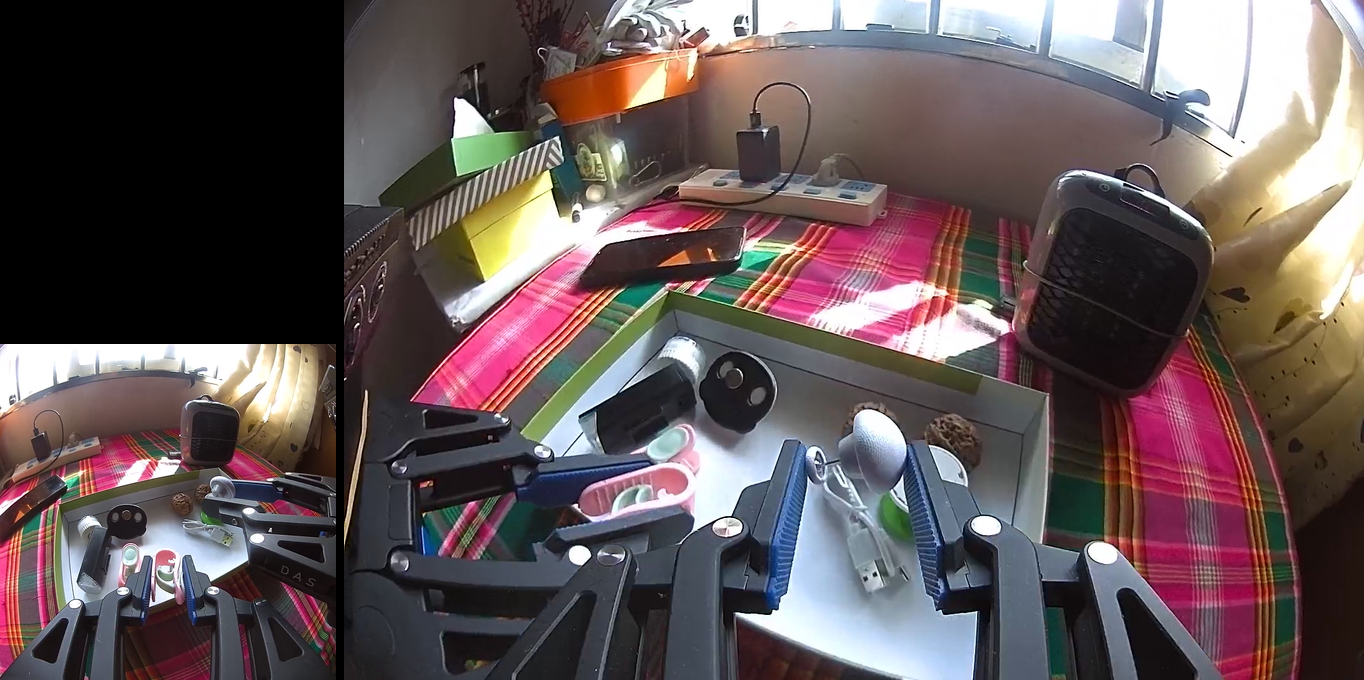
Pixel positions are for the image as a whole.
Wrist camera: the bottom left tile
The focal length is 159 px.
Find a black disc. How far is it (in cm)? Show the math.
Pixel: (126, 521)
Edge pixels: (106, 522), (146, 522)
Size in the image = 146 - 106 = 40 px
Real size: about 4.7 cm
Distance from the camera = focal length * real size / size in the image = 159 * 4.7 / 40 = 18.7 cm
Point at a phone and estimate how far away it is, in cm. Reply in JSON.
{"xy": [29, 503], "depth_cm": 19.9}
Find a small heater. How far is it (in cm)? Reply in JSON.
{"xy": [209, 434], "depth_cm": 25.4}
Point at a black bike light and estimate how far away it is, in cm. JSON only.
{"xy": [95, 556], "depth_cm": 13.2}
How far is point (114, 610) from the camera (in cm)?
6.3
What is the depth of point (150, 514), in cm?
20.7
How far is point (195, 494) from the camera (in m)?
0.219
